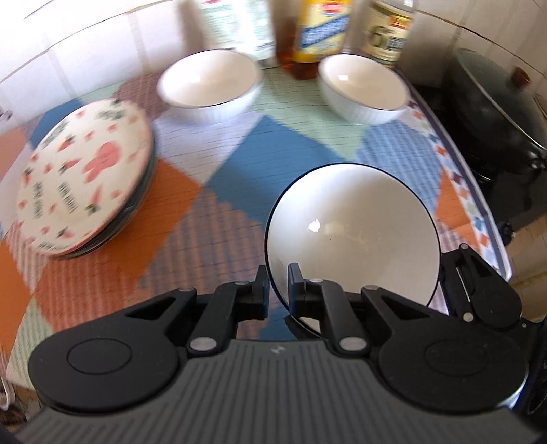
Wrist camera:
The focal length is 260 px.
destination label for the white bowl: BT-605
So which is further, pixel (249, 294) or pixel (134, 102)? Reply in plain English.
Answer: Pixel (134, 102) is more distant.
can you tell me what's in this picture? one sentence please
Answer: a black gripper is holding a white bowl over a colorful patchwork-patterned surface, with two more white bowls, a stack of round dishes with a speckled one on top, some containers and a dark pot around it.
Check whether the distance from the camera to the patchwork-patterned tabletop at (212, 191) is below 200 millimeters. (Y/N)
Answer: N
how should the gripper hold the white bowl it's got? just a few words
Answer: gently but firmly, keeping it steady
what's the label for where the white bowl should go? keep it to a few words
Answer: BT-605
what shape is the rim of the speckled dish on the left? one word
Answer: round
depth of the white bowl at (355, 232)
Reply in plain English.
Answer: It's 176 millimeters away.
